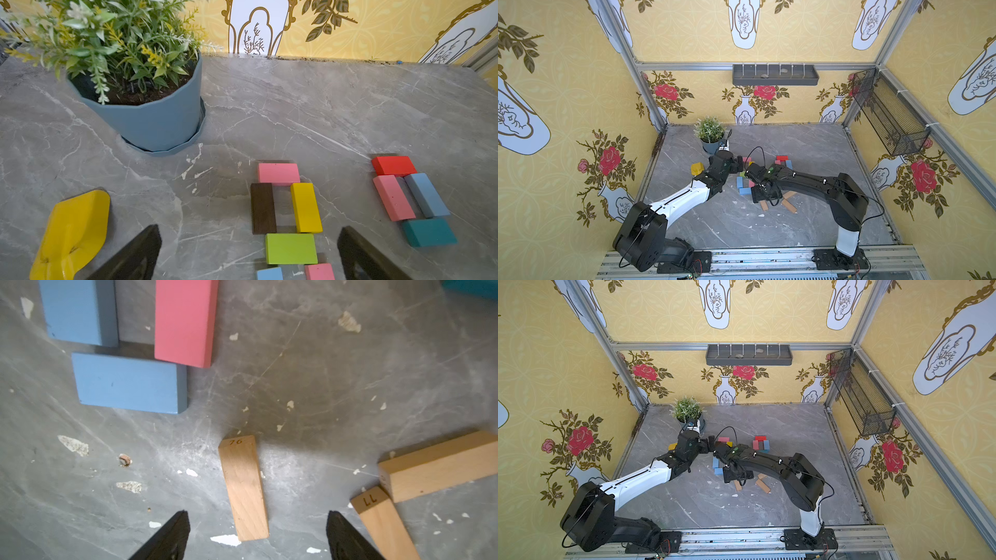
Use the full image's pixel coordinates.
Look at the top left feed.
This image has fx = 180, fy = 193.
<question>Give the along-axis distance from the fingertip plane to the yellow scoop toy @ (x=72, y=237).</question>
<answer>Still 2.5 inches.</answer>
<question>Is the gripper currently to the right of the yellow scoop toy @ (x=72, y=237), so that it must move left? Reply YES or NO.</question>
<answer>YES</answer>
